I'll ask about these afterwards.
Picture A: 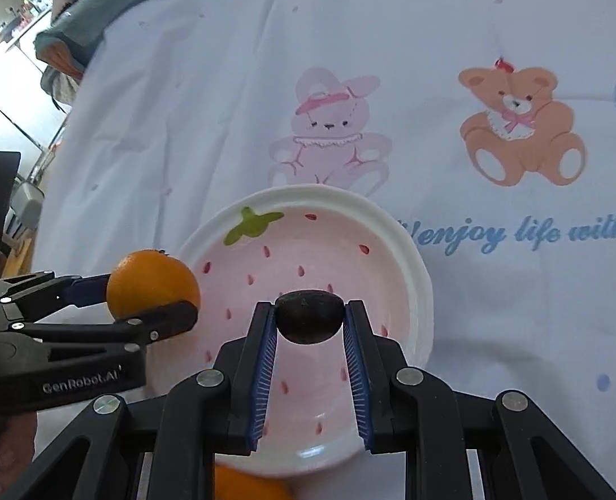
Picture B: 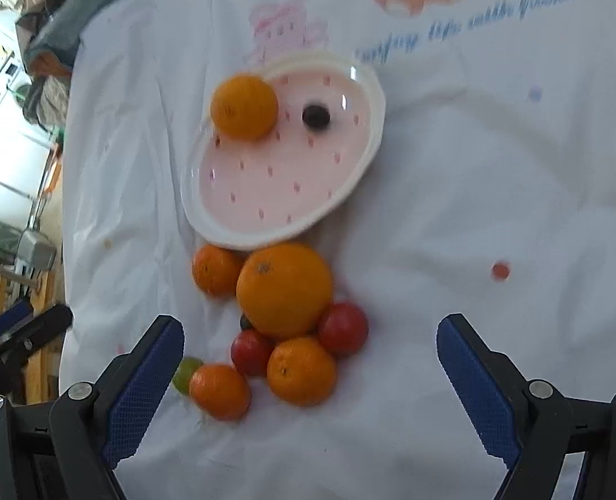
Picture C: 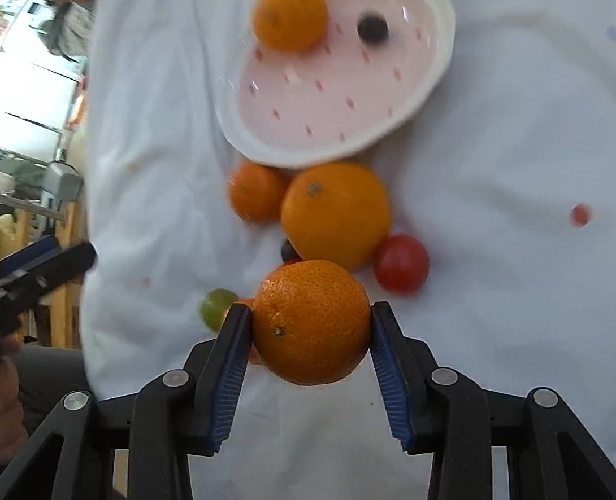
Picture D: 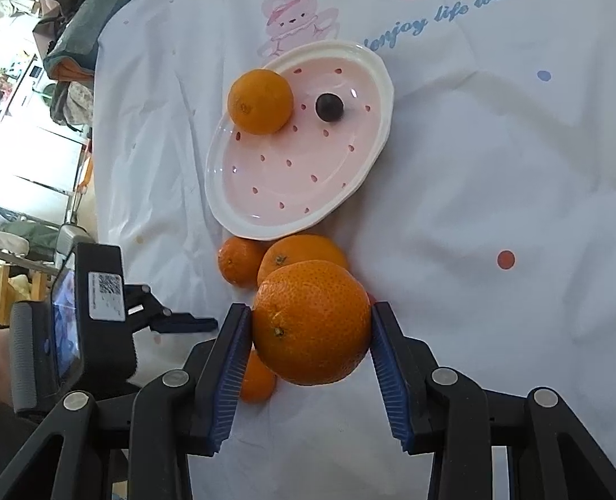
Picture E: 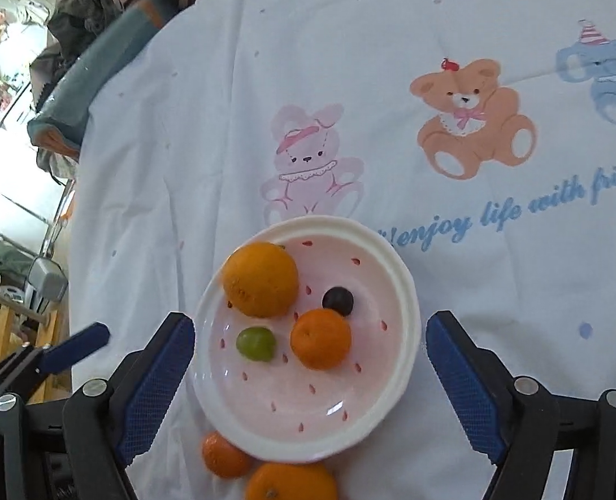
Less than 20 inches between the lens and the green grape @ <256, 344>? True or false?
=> true
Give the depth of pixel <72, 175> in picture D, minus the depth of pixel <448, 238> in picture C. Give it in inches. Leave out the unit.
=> 79.8
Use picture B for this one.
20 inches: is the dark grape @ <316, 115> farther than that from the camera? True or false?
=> false
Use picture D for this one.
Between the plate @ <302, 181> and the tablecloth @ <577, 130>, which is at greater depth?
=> plate
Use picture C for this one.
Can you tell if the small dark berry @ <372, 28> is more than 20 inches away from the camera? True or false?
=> false
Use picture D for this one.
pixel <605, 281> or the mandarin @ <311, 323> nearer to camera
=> mandarin @ <311, 323>
